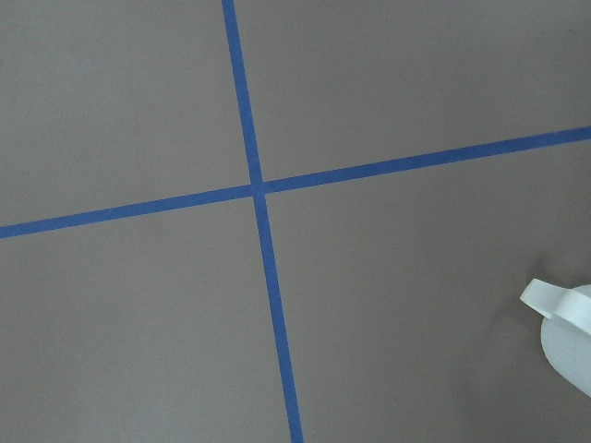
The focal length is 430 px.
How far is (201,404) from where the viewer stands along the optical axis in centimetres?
35.8

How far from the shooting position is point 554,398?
32.9 cm

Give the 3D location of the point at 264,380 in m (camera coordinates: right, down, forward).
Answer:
(-0.026, 0.129, 0.353)

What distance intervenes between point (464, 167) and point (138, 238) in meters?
0.272

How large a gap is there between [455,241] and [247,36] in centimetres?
23.5

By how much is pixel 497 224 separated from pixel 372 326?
0.411ft

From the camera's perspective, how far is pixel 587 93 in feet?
1.068

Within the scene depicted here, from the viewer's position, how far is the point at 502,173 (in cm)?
33.2

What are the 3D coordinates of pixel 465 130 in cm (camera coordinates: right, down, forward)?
(13.3, -7.3, 33.5)

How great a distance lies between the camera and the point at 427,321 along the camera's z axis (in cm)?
33.9

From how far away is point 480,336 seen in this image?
335 mm

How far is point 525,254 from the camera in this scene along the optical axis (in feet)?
1.086

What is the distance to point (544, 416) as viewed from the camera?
330mm

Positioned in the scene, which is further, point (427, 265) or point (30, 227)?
point (30, 227)

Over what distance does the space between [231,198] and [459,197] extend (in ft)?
0.597

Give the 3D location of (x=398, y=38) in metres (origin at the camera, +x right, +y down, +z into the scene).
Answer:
(0.081, -0.147, 0.340)

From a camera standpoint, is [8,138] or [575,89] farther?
[8,138]

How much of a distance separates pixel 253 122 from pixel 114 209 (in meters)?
0.139

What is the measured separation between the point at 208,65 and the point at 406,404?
318 millimetres

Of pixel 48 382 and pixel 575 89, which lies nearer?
pixel 575 89

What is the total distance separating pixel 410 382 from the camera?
1.117ft
